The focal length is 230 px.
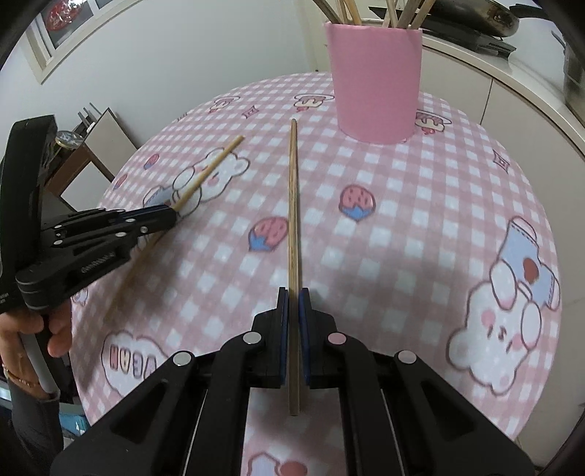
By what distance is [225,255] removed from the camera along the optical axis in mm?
155

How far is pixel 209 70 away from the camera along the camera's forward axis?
1091 millimetres

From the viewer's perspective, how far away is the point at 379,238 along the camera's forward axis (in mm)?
137

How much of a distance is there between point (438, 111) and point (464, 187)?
12.9 cm

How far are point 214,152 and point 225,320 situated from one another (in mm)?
180

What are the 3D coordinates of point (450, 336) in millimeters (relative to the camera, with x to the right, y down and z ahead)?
(91, 55, 96)

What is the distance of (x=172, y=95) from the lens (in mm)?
1103

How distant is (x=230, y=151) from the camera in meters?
0.219

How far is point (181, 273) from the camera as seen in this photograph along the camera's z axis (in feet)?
0.511

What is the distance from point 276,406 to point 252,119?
0.923 feet

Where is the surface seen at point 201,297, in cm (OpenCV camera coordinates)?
(-6.1, 4.0, 14.2)

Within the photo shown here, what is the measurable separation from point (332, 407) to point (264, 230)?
121 mm

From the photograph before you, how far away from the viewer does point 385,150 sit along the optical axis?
17.5 cm

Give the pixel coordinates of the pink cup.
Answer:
(375, 77)

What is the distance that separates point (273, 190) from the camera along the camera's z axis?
6.95 inches

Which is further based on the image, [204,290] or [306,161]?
[306,161]

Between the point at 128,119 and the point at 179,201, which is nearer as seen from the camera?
the point at 179,201

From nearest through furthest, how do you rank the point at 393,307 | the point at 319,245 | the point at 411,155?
1. the point at 393,307
2. the point at 319,245
3. the point at 411,155
